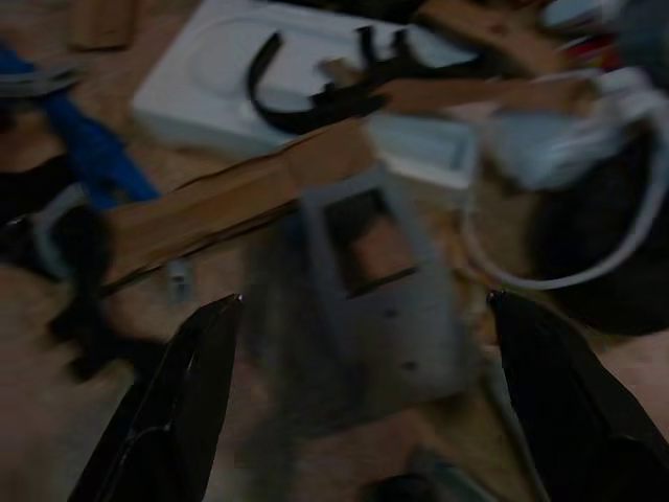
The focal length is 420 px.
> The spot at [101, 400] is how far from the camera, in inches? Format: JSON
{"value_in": 6.1}
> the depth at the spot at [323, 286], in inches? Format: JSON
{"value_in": 5.9}
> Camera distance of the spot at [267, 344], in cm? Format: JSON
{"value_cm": 16.8}
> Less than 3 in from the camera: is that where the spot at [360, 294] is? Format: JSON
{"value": false}
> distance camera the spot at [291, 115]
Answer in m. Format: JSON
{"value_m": 0.193}
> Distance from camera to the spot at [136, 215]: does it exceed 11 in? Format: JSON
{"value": false}
